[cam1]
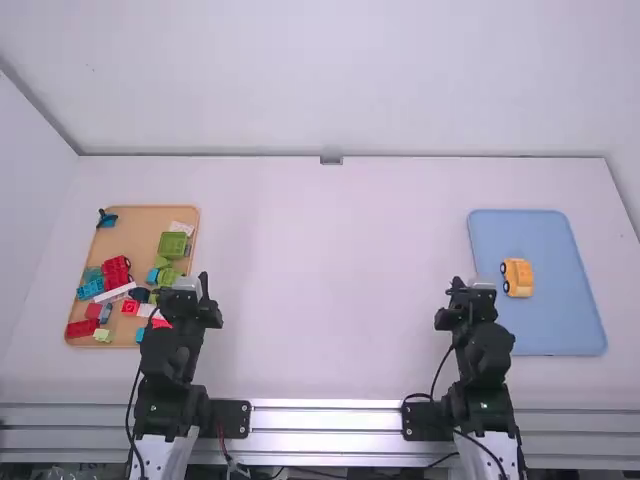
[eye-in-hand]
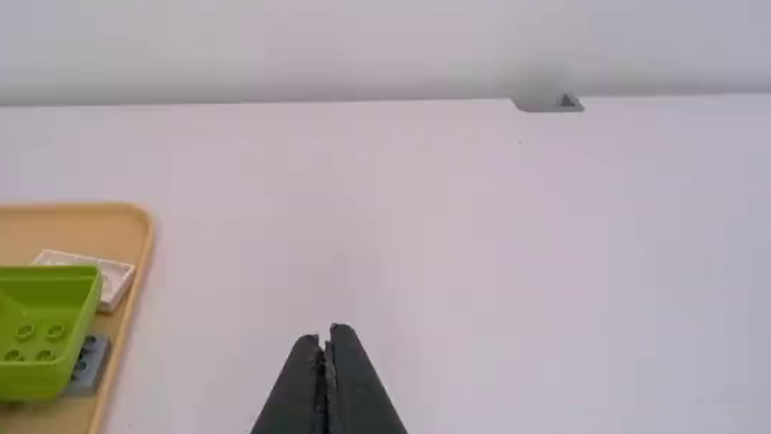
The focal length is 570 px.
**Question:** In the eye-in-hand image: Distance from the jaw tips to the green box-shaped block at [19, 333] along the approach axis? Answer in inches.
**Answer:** 5.7 inches

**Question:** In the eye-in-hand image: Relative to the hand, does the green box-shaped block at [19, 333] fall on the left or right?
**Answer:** Left

